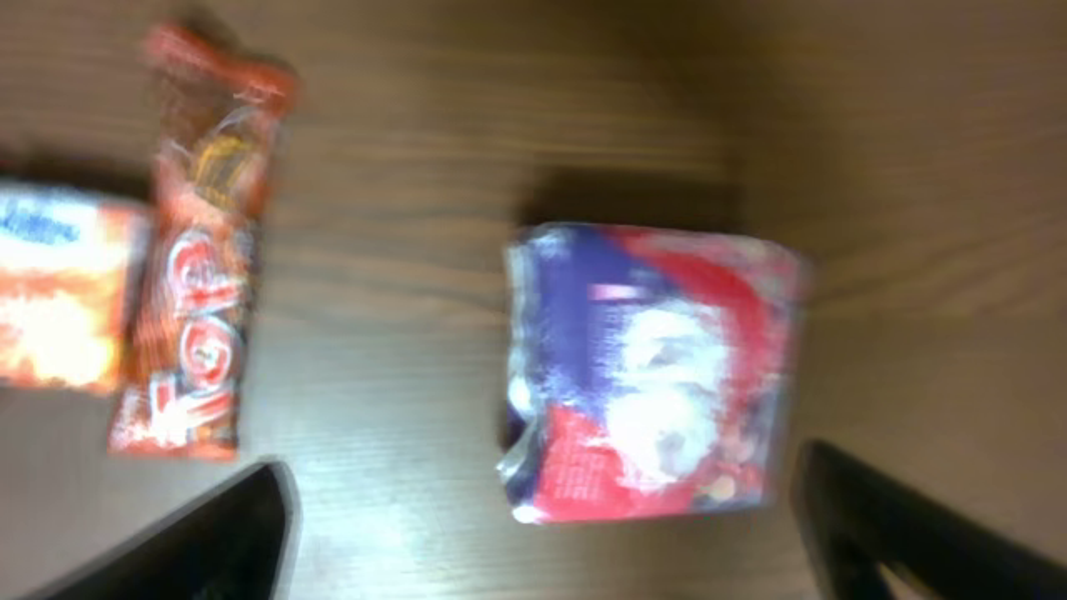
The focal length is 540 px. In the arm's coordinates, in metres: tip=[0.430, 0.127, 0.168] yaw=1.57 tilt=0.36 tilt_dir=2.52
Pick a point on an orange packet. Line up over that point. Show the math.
Orange packet: pixel (224, 92)
Where the gripper would land: (453, 319)
Error right in the picture ≈ -0.095 m
Error up in the picture ≈ 0.100 m
Picture right, in the arm's axes = (cos(yaw), sin(yaw)) = (cos(1.57), sin(1.57)) = (0.001, 1.000)
Picture up, in the arm's axes = (-sin(yaw), cos(yaw)) = (-1.000, 0.001)
Move = error right · picture right + error up · picture up = -0.095 · (0.001, 1.000) + 0.100 · (-1.000, 0.001) = (-0.100, -0.095) m
Goal = tip + move = (0.430, 0.127) + (-0.100, -0.095) = (0.330, 0.032) m
Distance to move = √((-0.100)² + (-0.095)²) = 0.138 m
Lined up before moving (within 0.02 m)? 0.138 ≥ 0.02, so no
